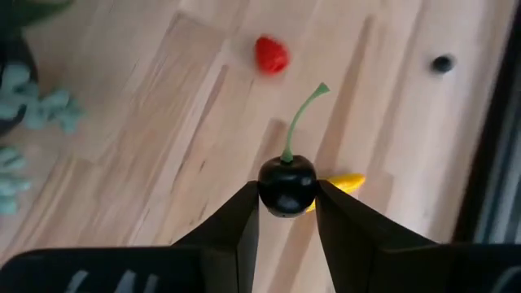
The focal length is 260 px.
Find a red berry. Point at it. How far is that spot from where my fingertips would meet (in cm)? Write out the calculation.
Where the fingertips would meet: at (290, 191), depth ≈ 10.9 cm
Red berry: at (272, 56), depth ≈ 17.8 cm
Forward = object depth - fingertip depth = 17.8 - 10.9 = 6.9 cm
Right of the fingertips ≈ -0.6 cm
Down from the fingertips ≈ -8.0 cm
Distance = sqrt(forward^2 + right^2 + down^2) = sqrt(6.9^2 + (-0.6)^2 + (-8.0)^2) = 10.6 cm
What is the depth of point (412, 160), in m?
0.218
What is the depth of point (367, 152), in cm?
20.9
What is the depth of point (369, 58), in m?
0.213
